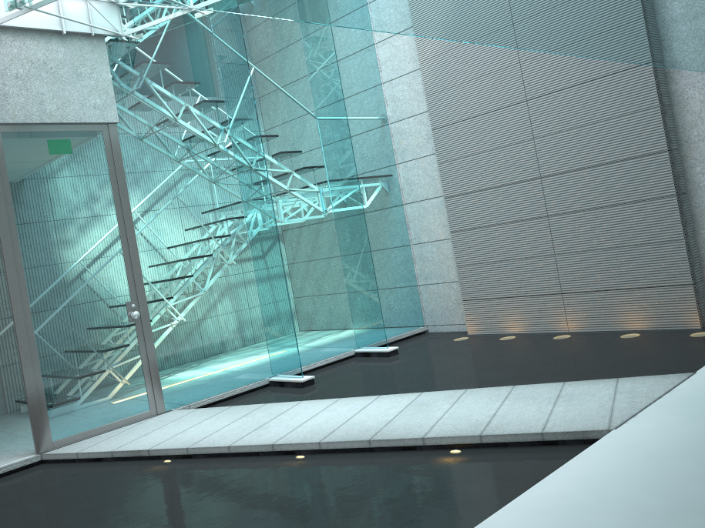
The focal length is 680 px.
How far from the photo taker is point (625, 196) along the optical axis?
493 cm

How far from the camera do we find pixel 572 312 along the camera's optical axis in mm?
5367

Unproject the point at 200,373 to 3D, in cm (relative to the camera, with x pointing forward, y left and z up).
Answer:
(500, 110, -80)

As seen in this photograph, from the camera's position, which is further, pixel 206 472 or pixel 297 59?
pixel 297 59

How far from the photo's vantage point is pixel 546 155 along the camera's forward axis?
17.4ft

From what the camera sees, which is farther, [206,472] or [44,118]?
[44,118]

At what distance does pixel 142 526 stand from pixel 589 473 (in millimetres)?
1770

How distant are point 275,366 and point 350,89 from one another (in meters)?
2.69

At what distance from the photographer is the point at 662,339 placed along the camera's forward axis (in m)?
4.61

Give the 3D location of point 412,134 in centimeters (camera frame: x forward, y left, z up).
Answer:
(648, -57, 124)

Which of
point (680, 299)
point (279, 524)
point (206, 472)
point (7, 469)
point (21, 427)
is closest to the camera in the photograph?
point (279, 524)

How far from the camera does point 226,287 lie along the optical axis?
5219 mm

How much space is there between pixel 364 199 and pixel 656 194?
2545 millimetres

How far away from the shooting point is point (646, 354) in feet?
14.0

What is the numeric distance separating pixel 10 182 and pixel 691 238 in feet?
14.8

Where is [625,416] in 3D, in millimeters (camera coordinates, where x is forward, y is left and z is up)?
(2982, -1173, -653)

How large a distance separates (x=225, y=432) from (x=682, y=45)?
134 inches

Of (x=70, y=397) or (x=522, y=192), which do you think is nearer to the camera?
(x=70, y=397)

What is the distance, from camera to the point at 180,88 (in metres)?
5.10

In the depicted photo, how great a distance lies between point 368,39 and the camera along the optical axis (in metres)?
6.58

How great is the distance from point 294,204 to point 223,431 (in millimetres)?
2330

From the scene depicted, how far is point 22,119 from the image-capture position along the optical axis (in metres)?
4.27

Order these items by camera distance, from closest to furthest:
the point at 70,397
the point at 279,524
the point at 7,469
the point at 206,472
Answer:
the point at 279,524
the point at 206,472
the point at 7,469
the point at 70,397
